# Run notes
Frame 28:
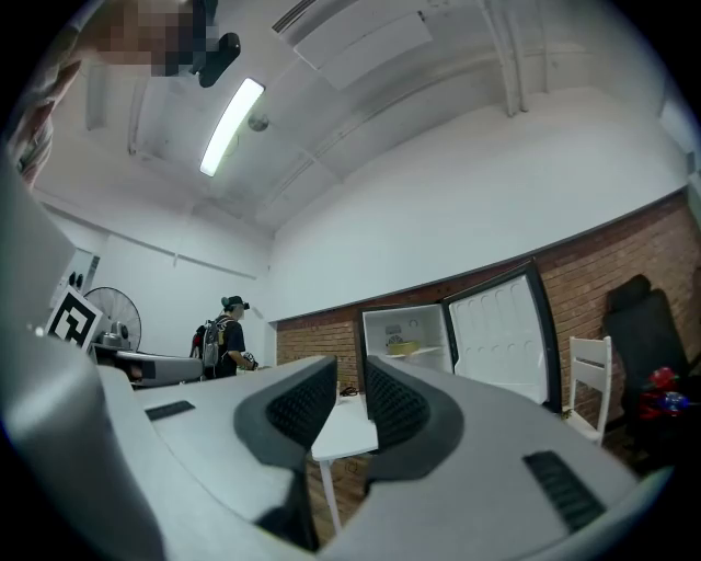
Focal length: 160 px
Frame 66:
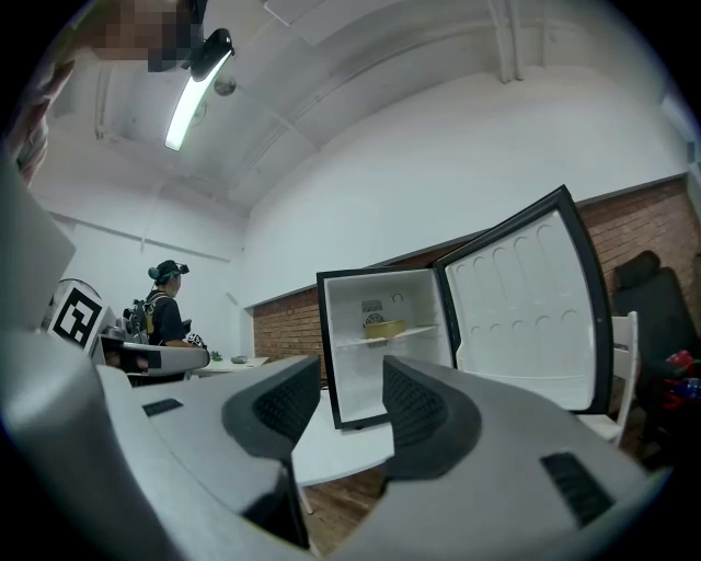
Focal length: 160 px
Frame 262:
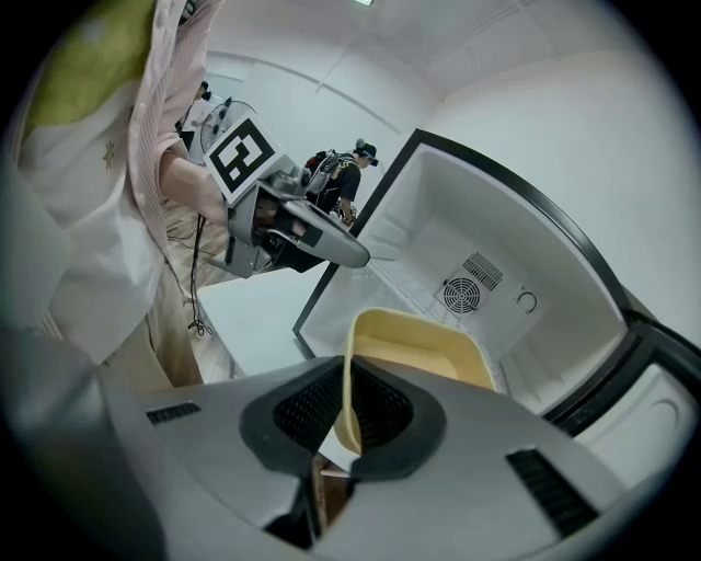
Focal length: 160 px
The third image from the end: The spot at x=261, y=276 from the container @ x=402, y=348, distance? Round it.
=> 2.6 m.
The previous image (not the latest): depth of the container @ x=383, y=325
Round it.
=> 0.5 m.
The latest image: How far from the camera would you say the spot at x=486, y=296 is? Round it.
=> 0.3 m.
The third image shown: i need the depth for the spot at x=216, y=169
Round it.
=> 0.1 m.
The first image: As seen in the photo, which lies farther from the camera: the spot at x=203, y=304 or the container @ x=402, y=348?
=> The spot at x=203, y=304.
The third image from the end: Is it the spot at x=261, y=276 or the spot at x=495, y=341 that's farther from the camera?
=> The spot at x=261, y=276.
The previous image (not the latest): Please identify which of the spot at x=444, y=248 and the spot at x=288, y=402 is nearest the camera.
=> The spot at x=288, y=402.
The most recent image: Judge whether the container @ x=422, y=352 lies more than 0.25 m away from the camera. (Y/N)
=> N.
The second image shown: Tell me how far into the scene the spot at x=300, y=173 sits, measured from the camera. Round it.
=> 1.8 m.
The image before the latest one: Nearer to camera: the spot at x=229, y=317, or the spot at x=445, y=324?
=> The spot at x=445, y=324.
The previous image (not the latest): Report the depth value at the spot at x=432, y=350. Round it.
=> 0.5 m.
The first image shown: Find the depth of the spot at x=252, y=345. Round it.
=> 2.1 m.
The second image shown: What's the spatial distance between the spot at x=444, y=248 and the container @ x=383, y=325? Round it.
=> 0.7 m.
